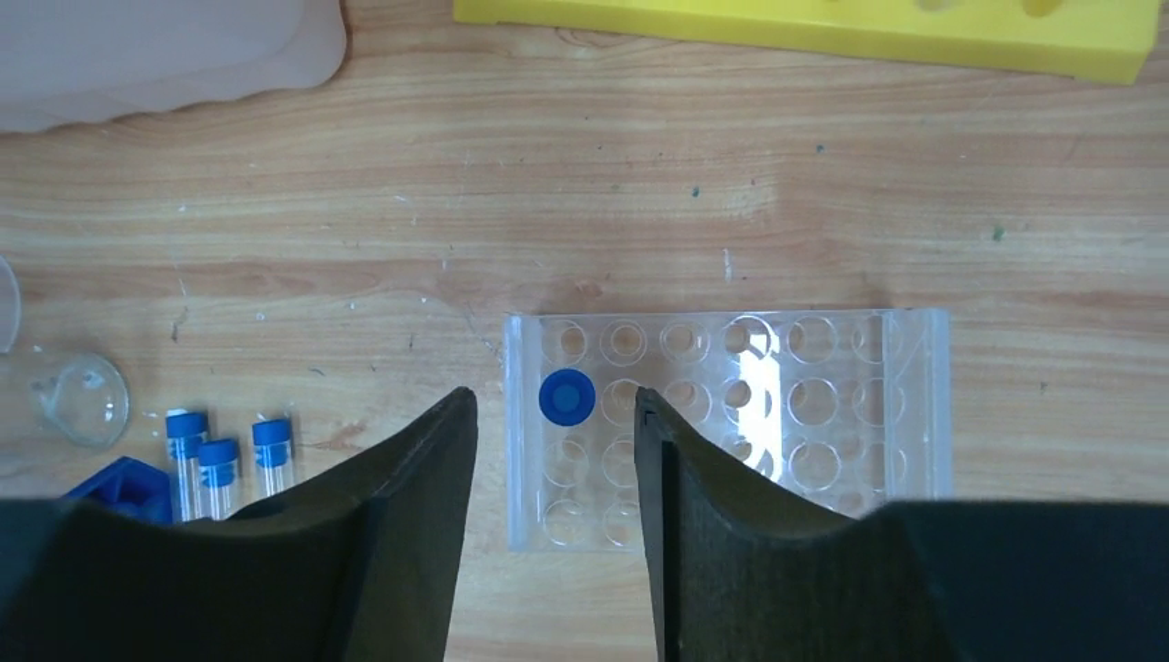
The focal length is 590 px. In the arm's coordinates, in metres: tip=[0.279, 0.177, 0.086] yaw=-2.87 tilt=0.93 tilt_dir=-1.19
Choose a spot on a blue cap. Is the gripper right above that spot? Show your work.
Blue cap: pixel (184, 424)
Going straight down, the gripper lands at: (591, 391)
Offset right in the image ≈ -0.160 m
Offset up in the image ≈ -0.014 m
Image right, in the arm's axes = (cos(yaw), sin(yaw)) = (cos(-2.87), sin(-2.87)) = (-0.963, -0.268)
Image up, in the arm's axes = (-sin(yaw), cos(yaw)) = (0.268, -0.963)
Move = offset right × image right + offset up × image up = -0.160 × (-0.963, -0.268) + (-0.014) × (0.268, -0.963) = (0.150, 0.056) m
Goal = tip + move = (0.279, 0.177) + (0.150, 0.056) = (0.429, 0.233) m
Length of the move = √(0.150² + 0.056²) = 0.160 m
Lined up (within 0.02 m)? 0.160 ≥ 0.02, so no
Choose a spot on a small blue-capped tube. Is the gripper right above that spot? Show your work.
Small blue-capped tube: pixel (269, 430)
Going straight down, the gripper lands at: (591, 391)
Offset right in the image ≈ -0.123 m
Offset up in the image ≈ -0.016 m
Image right, in the arm's axes = (cos(yaw), sin(yaw)) = (cos(-2.87), sin(-2.87)) = (-0.963, -0.268)
Image up, in the arm's axes = (-sin(yaw), cos(yaw)) = (0.268, -0.963)
Move = offset right × image right + offset up × image up = -0.123 × (-0.963, -0.268) + (-0.016) × (0.268, -0.963) = (0.114, 0.048) m
Goal = tip + move = (0.279, 0.177) + (0.114, 0.048) = (0.393, 0.225) m
Length of the move = √(0.114² + 0.048²) = 0.124 m
Lined up (within 0.02 m)? 0.124 ≥ 0.02, so no
